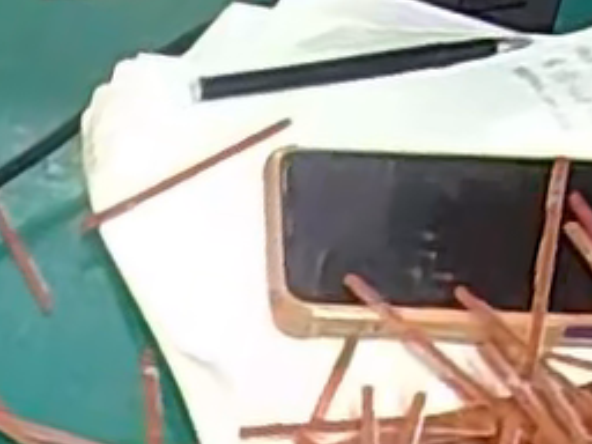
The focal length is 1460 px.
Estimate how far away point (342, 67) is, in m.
0.514
